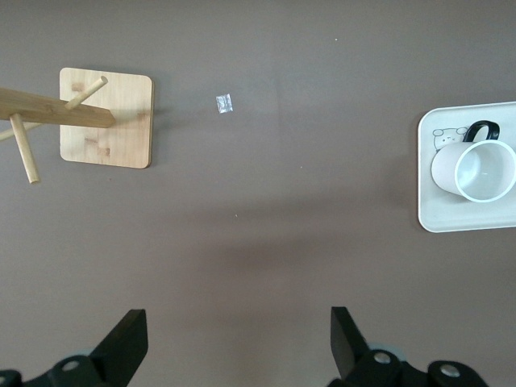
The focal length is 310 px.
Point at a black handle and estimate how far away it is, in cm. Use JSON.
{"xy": [493, 129], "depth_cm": 47.3}
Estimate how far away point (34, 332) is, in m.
0.633
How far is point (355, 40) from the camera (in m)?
0.521
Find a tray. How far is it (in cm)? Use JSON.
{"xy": [445, 211], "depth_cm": 56.3}
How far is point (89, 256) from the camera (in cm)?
60.1
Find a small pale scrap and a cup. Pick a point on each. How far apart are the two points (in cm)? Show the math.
Small pale scrap: pixel (224, 104), depth ~ 54.5 cm
Cup: pixel (477, 171), depth ~ 55.3 cm
Offset in the image plane ~ 46.5 cm
Depth offset = 55.3 - 54.5 = 0.8 cm
Total distance = sqrt(offset in the image plane**2 + depth offset**2) = sqrt(46.5**2 + 0.8**2) = 46.5 cm
